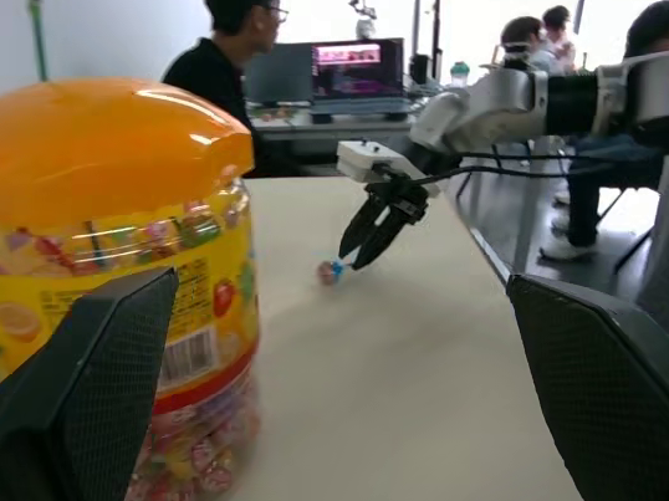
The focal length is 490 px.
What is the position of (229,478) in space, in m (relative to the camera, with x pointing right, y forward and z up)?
(-0.057, 0.261, -0.124)

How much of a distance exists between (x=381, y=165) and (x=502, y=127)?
0.114 m

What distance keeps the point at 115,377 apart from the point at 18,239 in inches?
5.87

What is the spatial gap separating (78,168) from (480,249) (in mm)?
502

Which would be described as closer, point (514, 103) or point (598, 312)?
point (598, 312)

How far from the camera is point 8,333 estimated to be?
20.2cm

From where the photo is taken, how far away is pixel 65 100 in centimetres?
19.0

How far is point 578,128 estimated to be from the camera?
1.445 feet

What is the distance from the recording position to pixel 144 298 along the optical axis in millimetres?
83

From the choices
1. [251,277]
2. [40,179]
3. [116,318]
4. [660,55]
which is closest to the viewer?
[116,318]

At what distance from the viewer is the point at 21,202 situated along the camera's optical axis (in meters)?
0.174

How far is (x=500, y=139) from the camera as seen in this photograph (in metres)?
0.457

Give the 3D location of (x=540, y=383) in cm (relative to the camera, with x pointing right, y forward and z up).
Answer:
(3.8, 9.1, -2.5)

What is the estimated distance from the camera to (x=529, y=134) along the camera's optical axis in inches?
17.66

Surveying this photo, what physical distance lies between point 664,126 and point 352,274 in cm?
30.9

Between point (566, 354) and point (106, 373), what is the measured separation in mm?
71

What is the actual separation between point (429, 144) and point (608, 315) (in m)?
0.419

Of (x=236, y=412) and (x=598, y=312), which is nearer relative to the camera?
(x=598, y=312)

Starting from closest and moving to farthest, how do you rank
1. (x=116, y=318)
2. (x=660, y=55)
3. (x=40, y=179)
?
(x=116, y=318) < (x=40, y=179) < (x=660, y=55)

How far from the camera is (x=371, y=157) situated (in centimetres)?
46.8

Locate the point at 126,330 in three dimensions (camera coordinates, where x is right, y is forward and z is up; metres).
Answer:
(-0.032, 0.073, -0.012)

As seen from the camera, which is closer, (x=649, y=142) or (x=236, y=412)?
(x=236, y=412)

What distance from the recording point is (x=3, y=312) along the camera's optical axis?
197 millimetres
